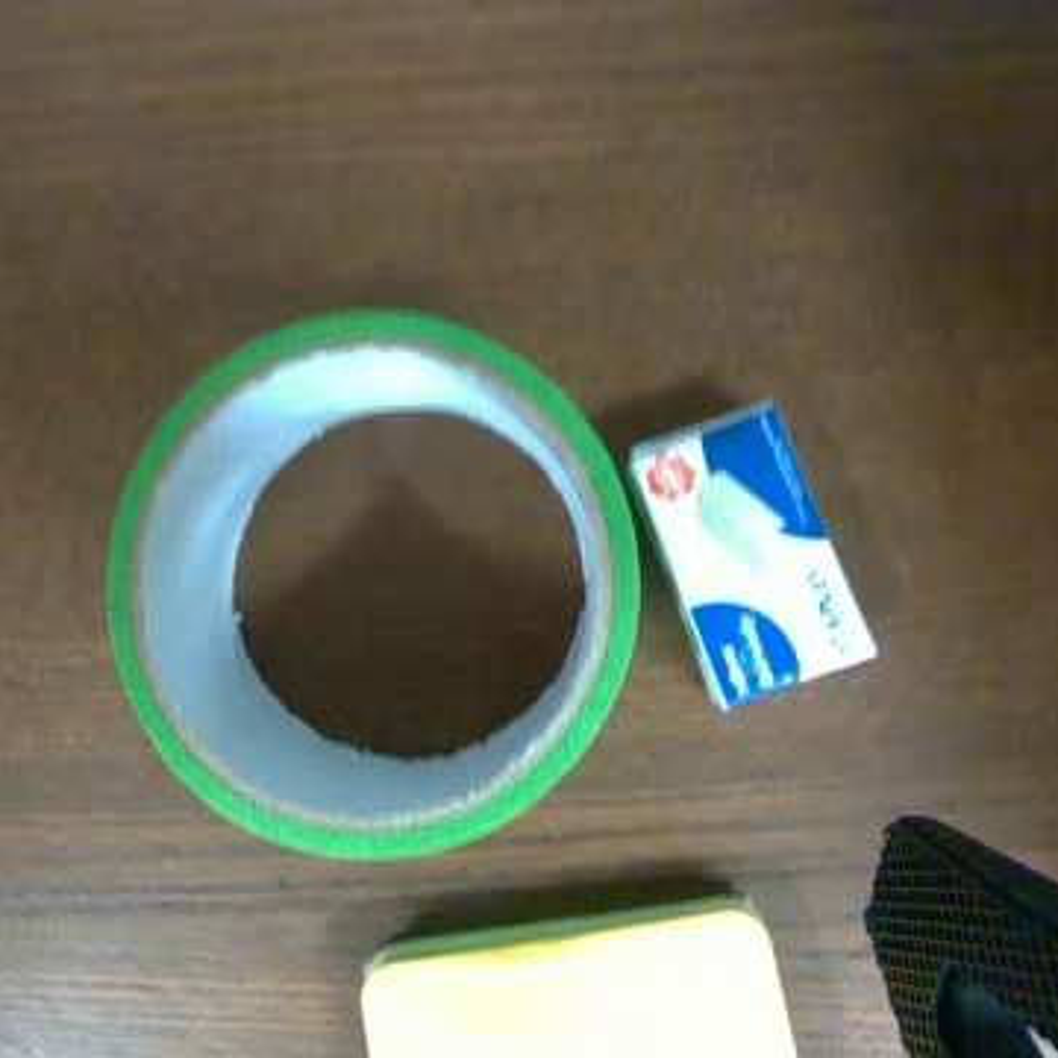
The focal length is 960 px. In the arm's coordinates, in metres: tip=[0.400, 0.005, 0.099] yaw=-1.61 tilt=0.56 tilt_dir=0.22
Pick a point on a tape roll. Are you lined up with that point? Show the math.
Tape roll: at (345, 803)
Going straight down, the gripper lands at: (476, 764)
Error right in the image ≈ -0.023 m
Error up in the image ≈ -0.007 m
Image right, in the arm's axes = (cos(yaw), sin(yaw)) = (cos(-1.61), sin(-1.61)) = (-0.039, -0.999)
Image up, in the arm's axes = (-sin(yaw), cos(yaw)) = (0.999, -0.039)
Move = error right · image right + error up · image up = -0.023 · (-0.039, -0.999) + (-0.007) · (0.999, -0.039) = (-0.006, 0.023) m
Target = tip + move = (0.400, 0.005) + (-0.006, 0.023) = (0.394, 0.028) m
Length of the move = √((-0.006)² + 0.023²) = 0.024 m
Lined up (within 0.02 m)? 0.024 ≥ 0.02, so no
